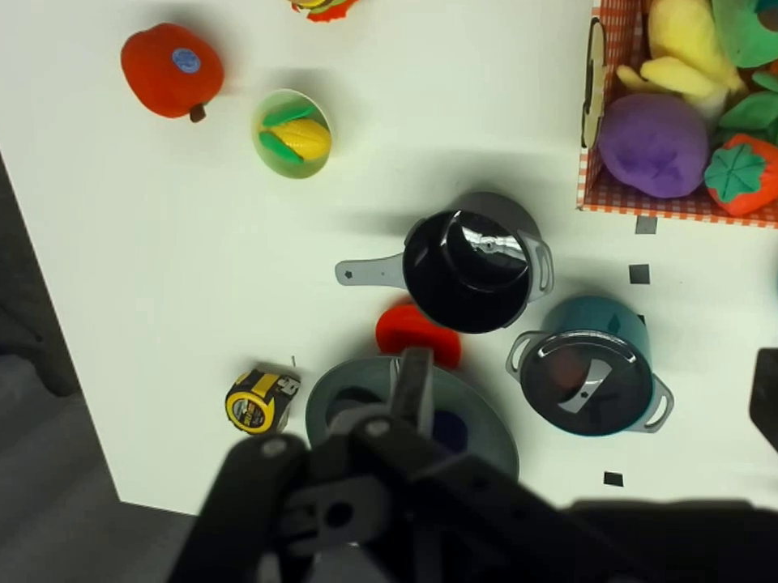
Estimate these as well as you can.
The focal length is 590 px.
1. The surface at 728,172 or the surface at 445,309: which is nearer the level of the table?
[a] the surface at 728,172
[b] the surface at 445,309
[b]
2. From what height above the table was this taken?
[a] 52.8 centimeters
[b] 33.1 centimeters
[a]
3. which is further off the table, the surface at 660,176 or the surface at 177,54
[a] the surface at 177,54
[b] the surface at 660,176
[b]
